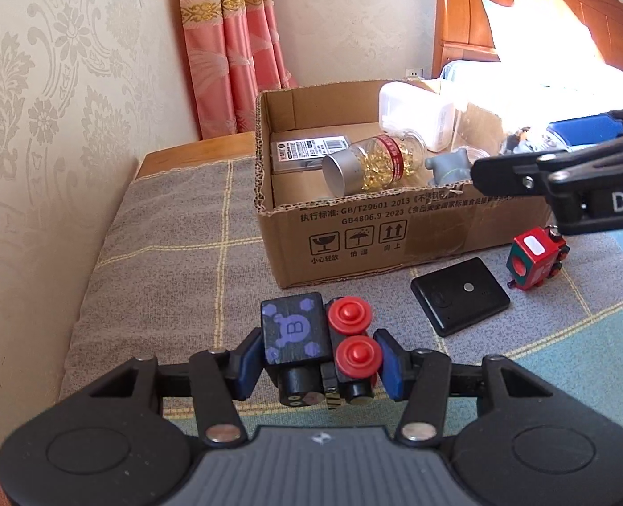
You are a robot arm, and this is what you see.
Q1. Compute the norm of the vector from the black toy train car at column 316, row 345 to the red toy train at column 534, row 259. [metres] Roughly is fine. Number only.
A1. 0.17

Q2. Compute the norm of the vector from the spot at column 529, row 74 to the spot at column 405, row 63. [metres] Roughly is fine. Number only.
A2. 0.57

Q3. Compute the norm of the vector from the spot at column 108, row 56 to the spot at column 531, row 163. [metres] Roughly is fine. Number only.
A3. 0.48

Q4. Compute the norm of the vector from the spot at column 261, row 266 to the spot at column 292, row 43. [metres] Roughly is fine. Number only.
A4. 1.25

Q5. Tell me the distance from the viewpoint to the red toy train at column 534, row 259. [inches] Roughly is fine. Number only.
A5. 8

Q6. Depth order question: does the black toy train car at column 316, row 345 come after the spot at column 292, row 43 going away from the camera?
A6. No.

